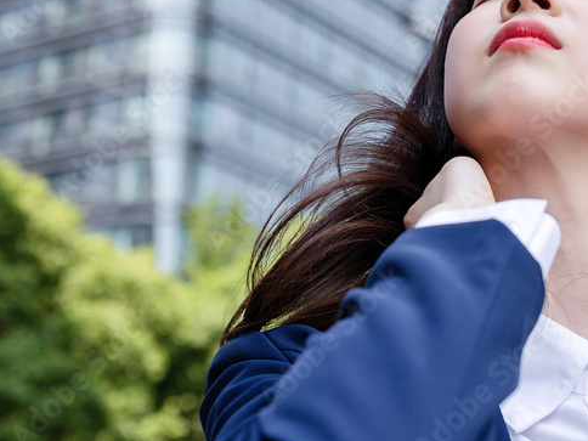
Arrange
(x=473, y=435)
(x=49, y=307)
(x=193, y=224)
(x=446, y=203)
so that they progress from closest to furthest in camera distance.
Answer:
(x=473, y=435) < (x=446, y=203) < (x=49, y=307) < (x=193, y=224)

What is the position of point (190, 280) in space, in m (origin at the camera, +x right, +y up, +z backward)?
(-2.94, -1.70, -27.74)

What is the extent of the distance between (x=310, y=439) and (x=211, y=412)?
330 mm

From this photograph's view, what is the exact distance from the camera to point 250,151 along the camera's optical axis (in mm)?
36969

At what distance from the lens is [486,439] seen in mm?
964

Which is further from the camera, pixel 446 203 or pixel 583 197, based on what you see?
pixel 583 197

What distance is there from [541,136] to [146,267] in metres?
21.4

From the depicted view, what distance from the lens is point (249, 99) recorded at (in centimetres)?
3707

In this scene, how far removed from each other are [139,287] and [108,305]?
38.6 inches

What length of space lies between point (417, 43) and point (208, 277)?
51.2 feet

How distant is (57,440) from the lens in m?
17.6

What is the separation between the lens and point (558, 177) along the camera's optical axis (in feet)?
4.39

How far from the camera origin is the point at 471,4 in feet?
5.67

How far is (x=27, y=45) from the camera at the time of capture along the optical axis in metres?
40.4

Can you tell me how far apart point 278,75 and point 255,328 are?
37.8 metres

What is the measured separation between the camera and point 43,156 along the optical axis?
38863mm

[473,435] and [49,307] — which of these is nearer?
[473,435]

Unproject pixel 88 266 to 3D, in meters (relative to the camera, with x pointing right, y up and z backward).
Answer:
(-4.20, -0.94, -20.11)

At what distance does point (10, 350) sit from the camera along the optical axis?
17174 millimetres

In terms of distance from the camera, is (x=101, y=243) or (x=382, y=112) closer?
(x=382, y=112)

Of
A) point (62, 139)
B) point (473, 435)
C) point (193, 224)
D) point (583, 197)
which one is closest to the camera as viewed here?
point (473, 435)

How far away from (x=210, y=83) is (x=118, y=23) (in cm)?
451

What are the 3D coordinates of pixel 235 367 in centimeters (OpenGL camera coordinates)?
(-7, -19, -123)
